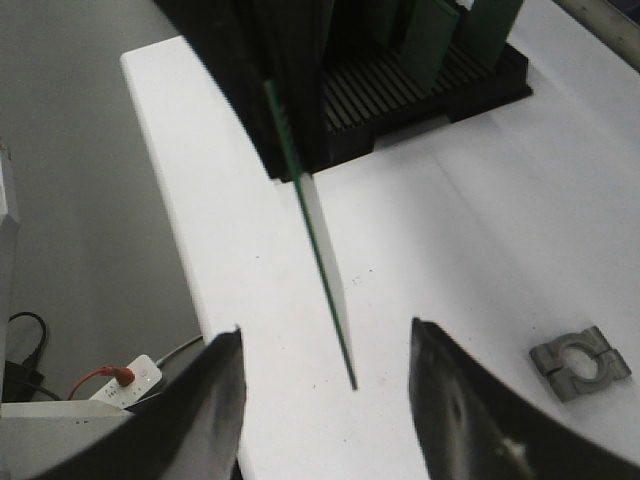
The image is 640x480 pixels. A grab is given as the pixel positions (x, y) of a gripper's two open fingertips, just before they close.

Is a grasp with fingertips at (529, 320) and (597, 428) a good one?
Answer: Yes

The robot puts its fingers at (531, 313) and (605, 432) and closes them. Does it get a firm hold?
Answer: Yes

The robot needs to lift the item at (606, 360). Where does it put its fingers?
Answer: [[548, 325], [607, 407]]

